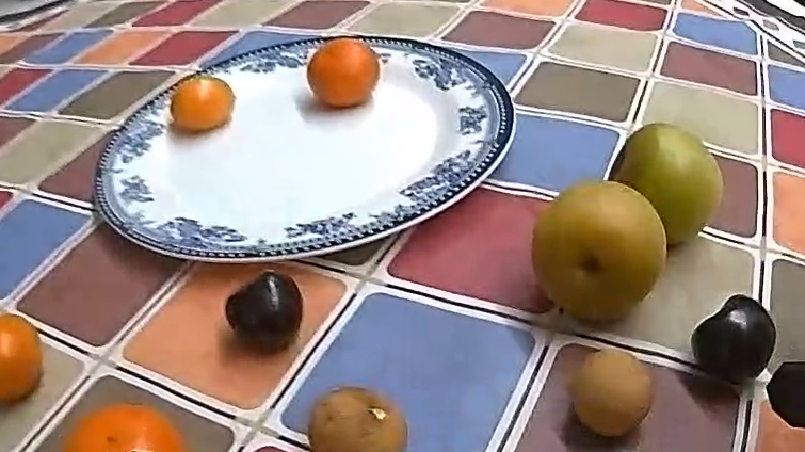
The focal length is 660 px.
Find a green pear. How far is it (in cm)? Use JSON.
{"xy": [669, 164], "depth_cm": 22.8}
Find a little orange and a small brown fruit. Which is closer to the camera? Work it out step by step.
Little orange: at (343, 68), depth ≈ 34.1 cm
Small brown fruit: at (355, 430), depth ≈ 18.2 cm
Compare the depths: 18.2 < 34.1
Closer to the camera: small brown fruit
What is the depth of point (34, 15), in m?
0.647
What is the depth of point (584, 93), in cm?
35.7
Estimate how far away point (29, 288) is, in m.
0.279
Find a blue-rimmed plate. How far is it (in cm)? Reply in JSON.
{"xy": [290, 179], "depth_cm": 31.2}
